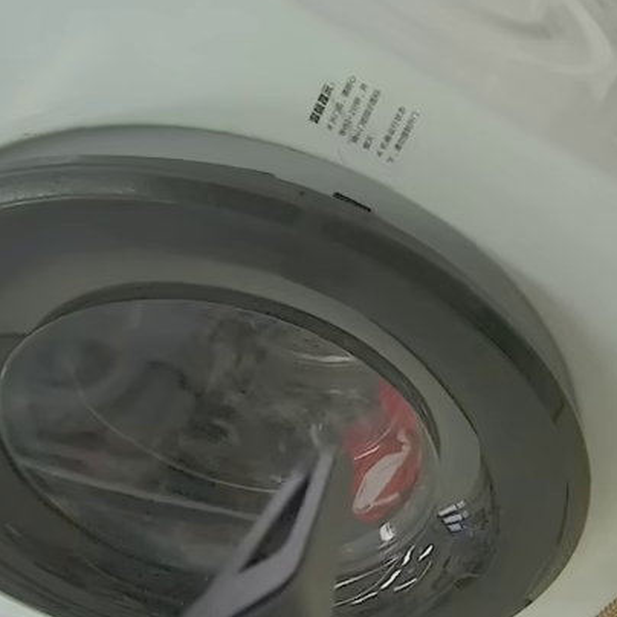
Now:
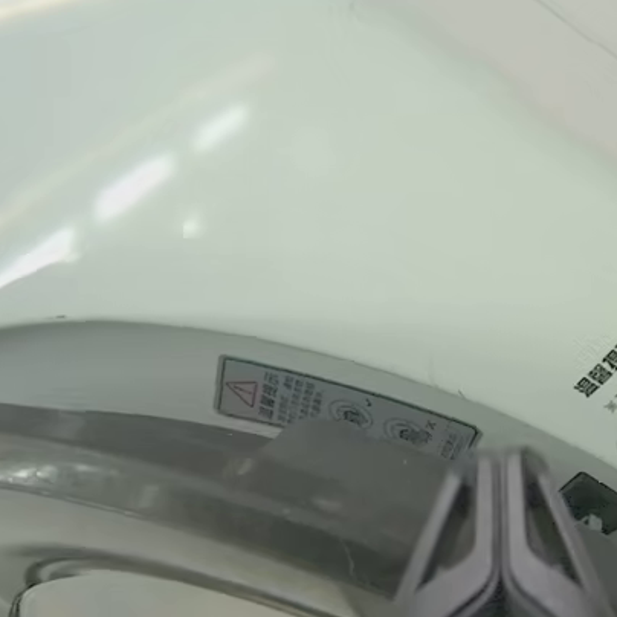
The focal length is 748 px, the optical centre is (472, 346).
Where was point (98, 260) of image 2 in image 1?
[77, 97]
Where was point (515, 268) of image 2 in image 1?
[271, 61]
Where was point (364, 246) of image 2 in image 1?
[204, 63]
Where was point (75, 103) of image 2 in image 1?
[63, 16]
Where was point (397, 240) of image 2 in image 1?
[218, 57]
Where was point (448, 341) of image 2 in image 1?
[251, 106]
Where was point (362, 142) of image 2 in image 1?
[195, 13]
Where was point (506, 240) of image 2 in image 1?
[264, 48]
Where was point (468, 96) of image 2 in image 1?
out of view
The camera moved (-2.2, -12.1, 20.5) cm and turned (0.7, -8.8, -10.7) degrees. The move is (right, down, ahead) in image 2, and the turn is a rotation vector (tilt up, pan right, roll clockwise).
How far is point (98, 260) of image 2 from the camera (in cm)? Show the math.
In image 1: (77, 97)
Lens distortion: small
Corrected for the turn = (77, 97) rotated by (-0.7, 8.8, 10.7) degrees = (262, 67)
Parallax in y = 67 − 260 = -193 px
Pixels from centre = 67 − 346 = -279 px
Depth = (focal length × move down − pixels from centre × move ahead) / parallax = (748 × (-12.1) − (-279) × 20.5) / (-193) = (-9050.8 − (-5719.5)) / (-193) = -3331.3 / (-193) = 17.3 cm
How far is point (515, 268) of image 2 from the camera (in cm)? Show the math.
In image 1: (271, 61)
Lens distortion: small
Corrected for the turn = (271, 61) rotated by (-0.7, 8.8, 10.7) degrees = (444, 57)
Parallax in y = 57 − 268 = -211 px
Pixels from centre = 57 − 346 = -289 px
Depth = (focal length × move down − pixels from centre × move ahead) / parallax = (748 × (-12.1) − (-289) × 20.5) / (-211) = (-9050.8 − (-5924.5)) / (-211) = -3126.3 / (-211) = 14.8 cm
